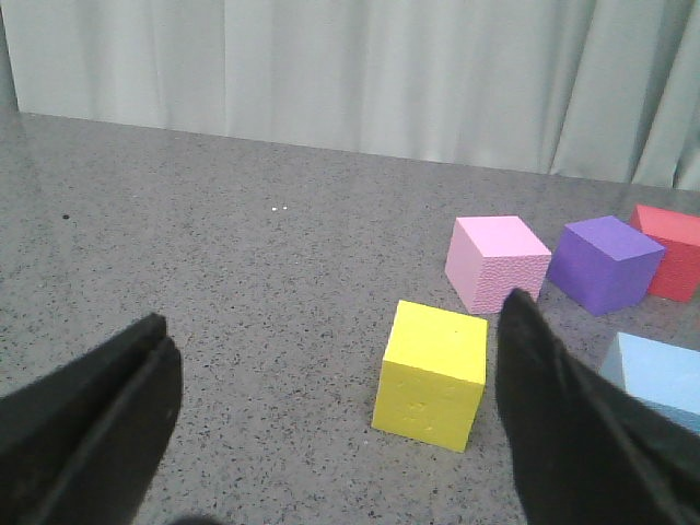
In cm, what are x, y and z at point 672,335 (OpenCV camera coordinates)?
(27.1, 8.2, 45.7)

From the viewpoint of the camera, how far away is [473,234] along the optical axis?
451 mm

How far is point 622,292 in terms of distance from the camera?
46.8cm

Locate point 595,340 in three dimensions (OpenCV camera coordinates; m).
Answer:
(0.200, 0.084, 0.442)

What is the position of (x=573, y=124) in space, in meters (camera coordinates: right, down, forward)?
(0.282, -0.144, 0.683)

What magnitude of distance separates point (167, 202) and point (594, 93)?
51.9cm

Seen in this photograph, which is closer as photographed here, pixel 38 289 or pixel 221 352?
pixel 221 352

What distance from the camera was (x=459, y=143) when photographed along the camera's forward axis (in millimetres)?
718

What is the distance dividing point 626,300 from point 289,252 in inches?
12.08

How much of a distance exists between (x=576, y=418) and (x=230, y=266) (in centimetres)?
42.7

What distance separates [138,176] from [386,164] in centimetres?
30.5

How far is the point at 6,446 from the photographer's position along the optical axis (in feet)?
0.203

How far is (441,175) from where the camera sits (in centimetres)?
69.2

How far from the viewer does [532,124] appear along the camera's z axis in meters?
0.695

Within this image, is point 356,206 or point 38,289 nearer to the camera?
point 38,289

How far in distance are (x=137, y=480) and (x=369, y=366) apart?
315 millimetres

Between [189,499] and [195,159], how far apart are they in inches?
17.85

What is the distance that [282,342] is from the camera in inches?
16.07

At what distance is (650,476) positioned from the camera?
0.223 ft

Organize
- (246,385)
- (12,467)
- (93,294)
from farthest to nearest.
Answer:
(93,294), (246,385), (12,467)

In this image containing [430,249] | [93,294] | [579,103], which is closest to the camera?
[93,294]

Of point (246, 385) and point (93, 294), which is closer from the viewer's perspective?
point (246, 385)

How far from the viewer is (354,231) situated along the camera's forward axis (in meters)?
0.556
